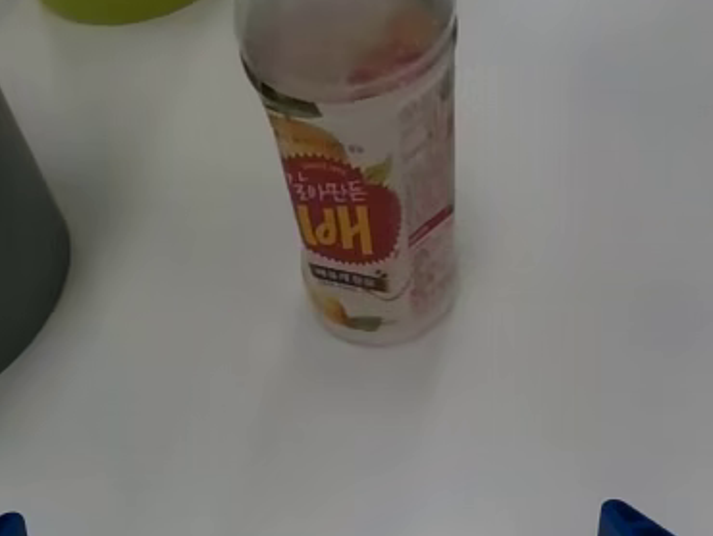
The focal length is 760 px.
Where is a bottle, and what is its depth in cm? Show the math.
Pixel: (351, 91)
Opposite edges: (239, 51), (453, 51)
Size in the image = 453 − 239 = 214 px
True size ≈ 6.3 cm
Distance from the camera = focal length × true size ÷ size in the image = 760 × 6.3 ÷ 214 = 22.4 cm
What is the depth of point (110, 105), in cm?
44.8
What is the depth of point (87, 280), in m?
0.38
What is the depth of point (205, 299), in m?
0.36
